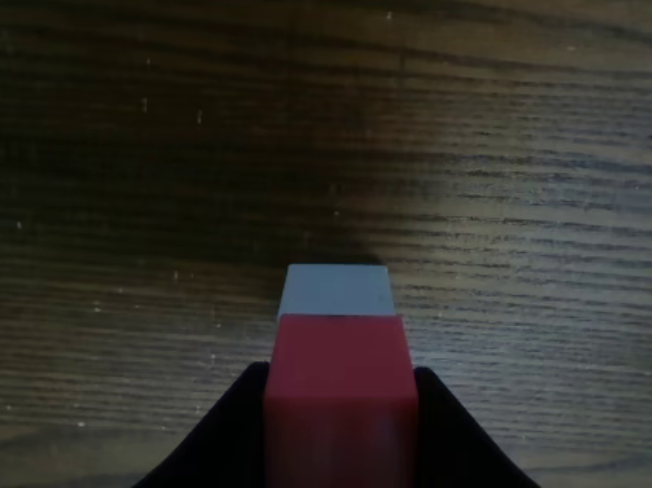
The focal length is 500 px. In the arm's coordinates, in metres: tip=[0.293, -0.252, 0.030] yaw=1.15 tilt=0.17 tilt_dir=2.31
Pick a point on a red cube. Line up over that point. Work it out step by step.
Red cube: at (340, 352)
Where the gripper would land: (334, 396)
Offset right in the picture ≈ 0.001 m
Offset up in the picture ≈ 0.009 m
Picture right, in the arm's axes = (cos(yaw), sin(yaw)) = (cos(1.15), sin(1.15)) = (0.408, 0.913)
Picture up, in the arm's axes = (-sin(yaw), cos(yaw)) = (-0.913, 0.408)
Move = offset right · picture right + offset up · picture up = 0.001 · (0.408, 0.913) + 0.009 · (-0.913, 0.408) = (-0.008, 0.005) m
Goal = tip + move = (0.293, -0.252) + (-0.008, 0.005) = (0.285, -0.247) m
Length of the move = √((-0.008)² + 0.005²) = 0.009 m
Already lined up (within 0.02 m)? 0.009 < 0.02, so yes
